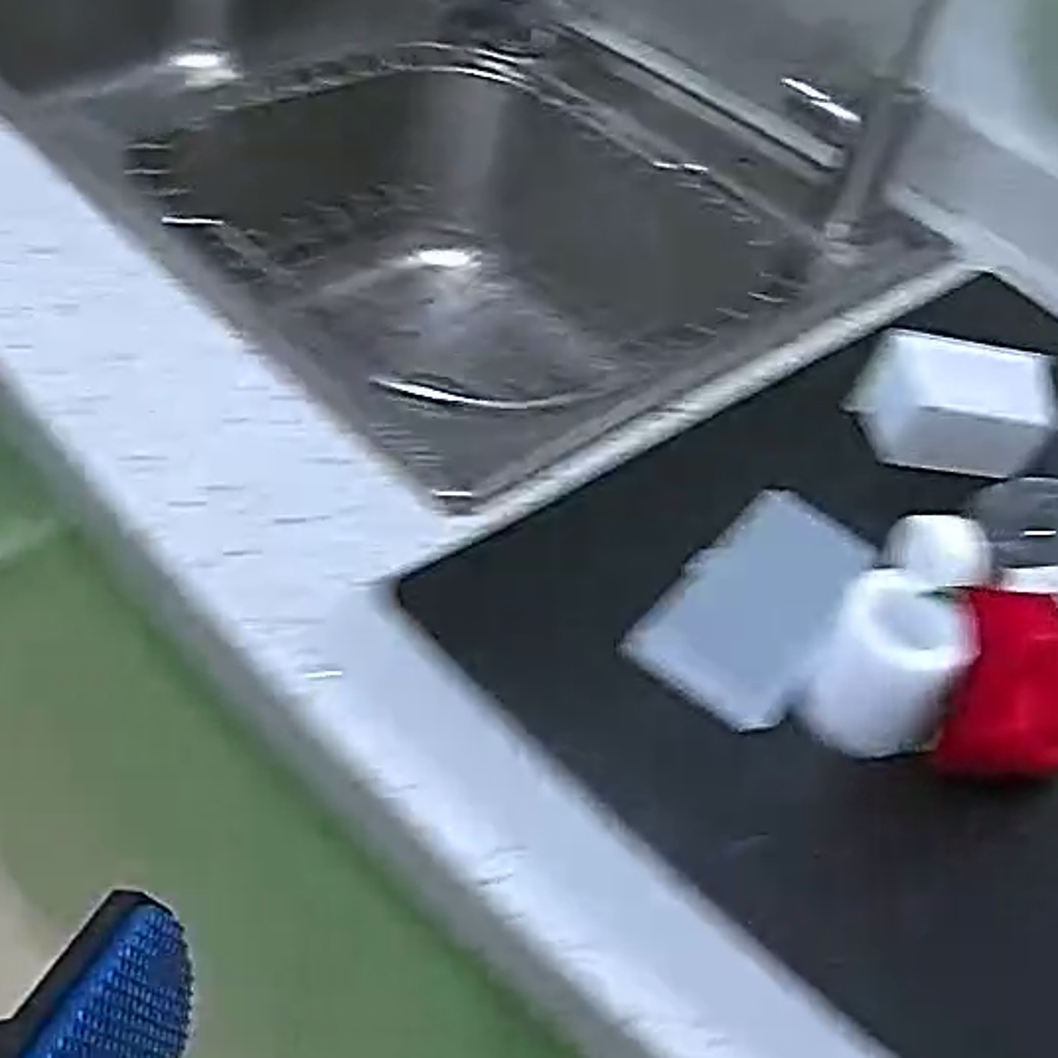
Operator: How far does the white box @ <954, 409> extend at its longest, in mm?
Robot: 88
Operator: is the white box @ <954, 409> thinner than 100 millimeters across
Robot: Yep
Operator: depth of the white box @ <954, 409>
Give it in mm.
Robot: 486
